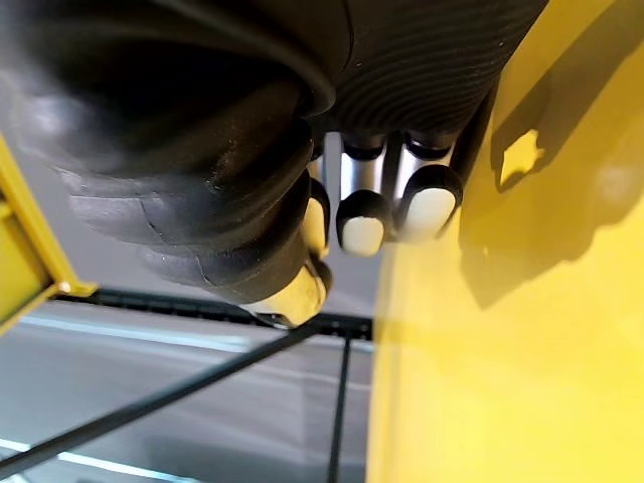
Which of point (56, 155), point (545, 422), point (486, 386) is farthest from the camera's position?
point (486, 386)

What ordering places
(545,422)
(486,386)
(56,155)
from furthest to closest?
(486,386) > (545,422) > (56,155)

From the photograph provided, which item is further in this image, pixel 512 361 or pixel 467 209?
pixel 467 209

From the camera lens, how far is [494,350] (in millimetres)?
130

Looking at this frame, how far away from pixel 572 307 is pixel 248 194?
9.8 centimetres

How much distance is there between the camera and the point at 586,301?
84 mm

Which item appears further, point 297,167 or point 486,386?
point 486,386

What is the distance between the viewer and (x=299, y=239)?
0.106 metres

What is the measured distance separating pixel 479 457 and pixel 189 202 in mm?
157

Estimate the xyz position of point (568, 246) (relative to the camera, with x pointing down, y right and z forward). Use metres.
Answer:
(-0.002, 0.078, 0.093)

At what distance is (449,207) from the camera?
119 mm

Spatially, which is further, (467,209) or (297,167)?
(467,209)

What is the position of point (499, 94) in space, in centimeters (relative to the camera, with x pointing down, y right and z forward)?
(-7.6, 8.8, 14.4)

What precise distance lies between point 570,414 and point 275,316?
10.4 centimetres

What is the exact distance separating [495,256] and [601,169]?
0.058 m

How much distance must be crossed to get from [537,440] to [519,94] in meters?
0.132

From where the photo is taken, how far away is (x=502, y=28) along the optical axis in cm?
6.5

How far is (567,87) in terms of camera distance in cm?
9.9

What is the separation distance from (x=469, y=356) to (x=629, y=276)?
93 millimetres

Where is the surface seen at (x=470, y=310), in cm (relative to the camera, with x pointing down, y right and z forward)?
(2.9, 8.0, 15.6)

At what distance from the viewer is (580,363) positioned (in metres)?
0.084

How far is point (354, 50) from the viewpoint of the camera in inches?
2.56

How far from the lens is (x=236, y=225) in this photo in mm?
76
